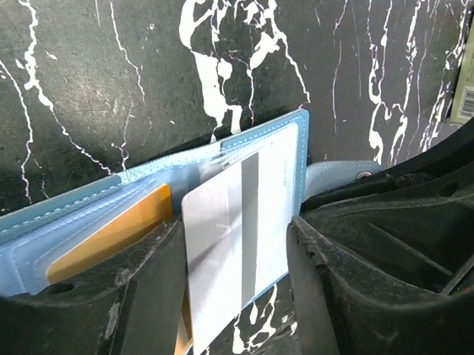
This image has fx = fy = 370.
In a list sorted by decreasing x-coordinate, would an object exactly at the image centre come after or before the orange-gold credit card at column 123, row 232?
before
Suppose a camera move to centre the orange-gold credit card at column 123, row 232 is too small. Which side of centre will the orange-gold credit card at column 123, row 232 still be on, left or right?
left
